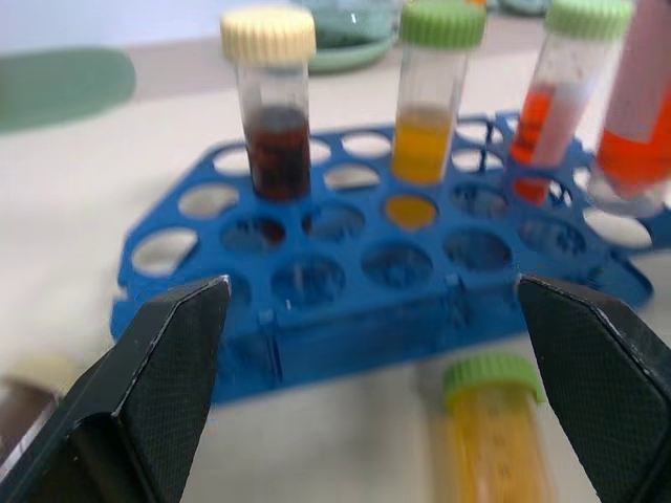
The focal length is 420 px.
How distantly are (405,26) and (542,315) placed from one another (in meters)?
0.132

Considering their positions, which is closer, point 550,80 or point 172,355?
point 172,355

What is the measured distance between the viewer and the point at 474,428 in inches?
5.77

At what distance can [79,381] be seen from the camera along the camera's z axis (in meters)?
0.062

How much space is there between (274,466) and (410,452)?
52mm

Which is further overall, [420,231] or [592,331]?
[420,231]

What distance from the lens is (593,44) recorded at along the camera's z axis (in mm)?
179

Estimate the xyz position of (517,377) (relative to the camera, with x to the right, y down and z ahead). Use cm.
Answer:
(6.6, 4.5, 15.0)

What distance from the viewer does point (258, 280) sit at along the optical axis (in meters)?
0.163

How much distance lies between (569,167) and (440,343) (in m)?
0.123

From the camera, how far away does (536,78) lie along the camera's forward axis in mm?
203

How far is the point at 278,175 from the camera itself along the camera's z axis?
190mm

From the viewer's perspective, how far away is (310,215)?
0.645 feet

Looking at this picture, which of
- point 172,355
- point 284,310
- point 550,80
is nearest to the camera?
point 172,355

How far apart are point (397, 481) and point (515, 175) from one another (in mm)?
159

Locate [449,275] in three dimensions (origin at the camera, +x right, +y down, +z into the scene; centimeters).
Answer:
(4.5, 0.9, 16.6)

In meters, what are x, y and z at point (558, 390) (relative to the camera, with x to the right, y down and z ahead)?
(0.045, 0.028, 0.084)

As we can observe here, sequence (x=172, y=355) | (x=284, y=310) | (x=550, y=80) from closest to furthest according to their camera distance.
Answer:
(x=172, y=355)
(x=284, y=310)
(x=550, y=80)

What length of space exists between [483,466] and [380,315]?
0.061 meters

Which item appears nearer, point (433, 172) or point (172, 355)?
point (172, 355)

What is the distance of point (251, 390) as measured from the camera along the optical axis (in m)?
0.174

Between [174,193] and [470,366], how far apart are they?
0.518 ft

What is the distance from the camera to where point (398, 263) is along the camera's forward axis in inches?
7.16
